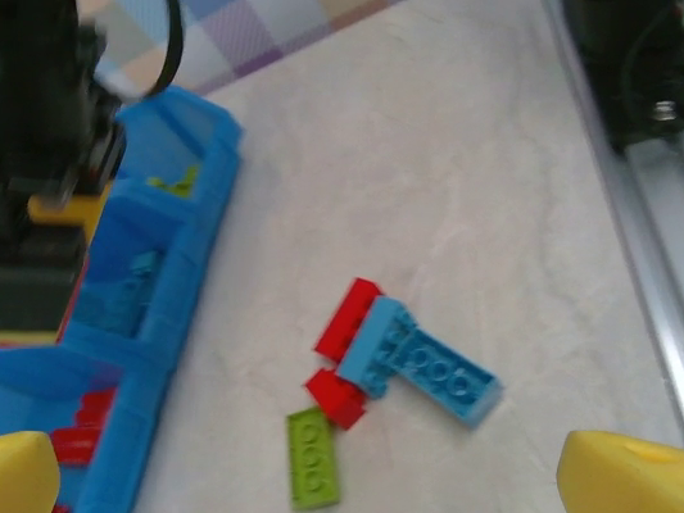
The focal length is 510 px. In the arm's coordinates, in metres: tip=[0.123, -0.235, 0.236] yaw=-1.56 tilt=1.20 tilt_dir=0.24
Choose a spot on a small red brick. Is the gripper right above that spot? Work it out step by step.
Small red brick: at (336, 398)
Spot straight below the gripper: below the picture
Gap right in the picture ≈ -0.089 m
Gap up in the picture ≈ 0.111 m
Picture right, in the arm's axes = (cos(yaw), sin(yaw)) = (cos(-1.56), sin(-1.56)) = (0.011, -1.000)
Picture up, in the arm's axes = (-sin(yaw), cos(yaw)) = (1.000, 0.011)
Move = gap right · picture right + gap up · picture up = -0.089 · (0.011, -1.000) + 0.111 · (1.000, 0.011) = (0.110, 0.090) m
New position = tip + move = (0.123, -0.235) + (0.110, 0.090) = (0.233, -0.145) m
Length of the move = √(0.110² + 0.090²) = 0.142 m
Lined up (within 0.02 m)? 0.142 ≥ 0.02, so no
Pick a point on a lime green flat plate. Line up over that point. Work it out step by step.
Lime green flat plate: at (312, 459)
Spot straight below the gripper: below the picture
Gap right in the picture ≈ -0.118 m
Gap up in the picture ≈ 0.081 m
Picture right, in the arm's axes = (cos(yaw), sin(yaw)) = (cos(-1.56), sin(-1.56)) = (0.011, -1.000)
Picture up, in the arm's axes = (-sin(yaw), cos(yaw)) = (1.000, 0.011)
Move = gap right · picture right + gap up · picture up = -0.118 · (0.011, -1.000) + 0.081 · (1.000, 0.011) = (0.080, 0.119) m
New position = tip + move = (0.123, -0.235) + (0.080, 0.119) = (0.203, -0.116) m
Length of the move = √(0.080² + 0.119²) = 0.143 m
Lined up to begin with (within 0.02 m)? 0.143 ≥ 0.02, so no
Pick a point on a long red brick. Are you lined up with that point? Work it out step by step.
Long red brick: at (349, 318)
Spot straight below the gripper: below the picture
Gap right in the picture ≈ -0.074 m
Gap up in the picture ≈ 0.167 m
Picture right, in the arm's axes = (cos(yaw), sin(yaw)) = (cos(-1.56), sin(-1.56)) = (0.011, -1.000)
Picture up, in the arm's axes = (-sin(yaw), cos(yaw)) = (1.000, 0.011)
Move = gap right · picture right + gap up · picture up = -0.074 · (0.011, -1.000) + 0.167 · (1.000, 0.011) = (0.166, 0.076) m
New position = tip + move = (0.123, -0.235) + (0.166, 0.076) = (0.289, -0.159) m
Length of the move = √(0.166² + 0.076²) = 0.183 m
Lined up (within 0.02 m)? 0.183 ≥ 0.02, so no
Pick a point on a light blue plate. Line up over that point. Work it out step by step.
Light blue plate: at (434, 367)
Spot straight below the gripper: below the picture
Gap right in the picture ≈ -0.025 m
Gap up in the picture ≈ 0.119 m
Picture right, in the arm's axes = (cos(yaw), sin(yaw)) = (cos(-1.56), sin(-1.56)) = (0.011, -1.000)
Picture up, in the arm's axes = (-sin(yaw), cos(yaw)) = (1.000, 0.011)
Move = gap right · picture right + gap up · picture up = -0.025 · (0.011, -1.000) + 0.119 · (1.000, 0.011) = (0.119, 0.026) m
New position = tip + move = (0.123, -0.235) + (0.119, 0.026) = (0.242, -0.209) m
Length of the move = √(0.119² + 0.026²) = 0.122 m
Lined up to begin with (within 0.02 m)? 0.122 ≥ 0.02, so no
